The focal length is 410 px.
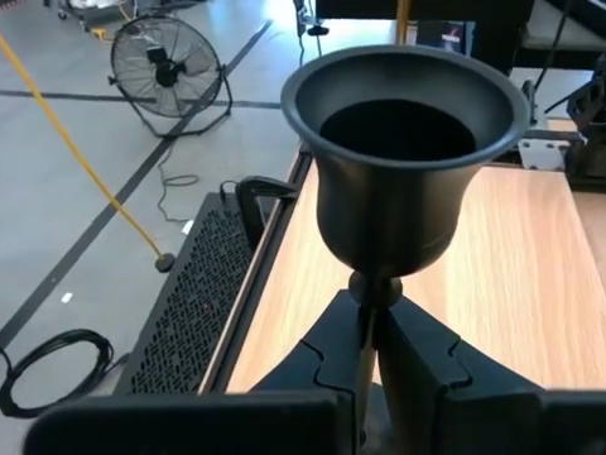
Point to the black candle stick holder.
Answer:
(398, 151)

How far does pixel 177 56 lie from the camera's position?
2.16 meters

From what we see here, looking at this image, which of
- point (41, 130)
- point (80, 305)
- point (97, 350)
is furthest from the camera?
point (41, 130)

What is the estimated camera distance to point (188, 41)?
2126mm

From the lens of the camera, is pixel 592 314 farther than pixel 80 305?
No

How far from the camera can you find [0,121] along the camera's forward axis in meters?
2.63

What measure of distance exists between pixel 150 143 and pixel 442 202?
242.9 centimetres

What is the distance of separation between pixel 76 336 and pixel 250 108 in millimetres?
1710

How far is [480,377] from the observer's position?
5.9 cm

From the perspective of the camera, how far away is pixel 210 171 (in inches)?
81.37

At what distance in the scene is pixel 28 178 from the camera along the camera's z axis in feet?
7.12

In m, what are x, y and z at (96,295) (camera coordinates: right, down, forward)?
(-0.774, 0.254, 1.568)

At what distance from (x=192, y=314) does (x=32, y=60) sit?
3512mm

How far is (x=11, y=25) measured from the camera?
12.801 ft

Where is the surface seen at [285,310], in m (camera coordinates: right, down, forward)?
(-0.009, 0.047, 0.232)

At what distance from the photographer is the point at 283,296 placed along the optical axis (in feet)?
0.78

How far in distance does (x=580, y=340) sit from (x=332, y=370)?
19.9cm

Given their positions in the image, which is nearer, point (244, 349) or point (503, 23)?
point (244, 349)
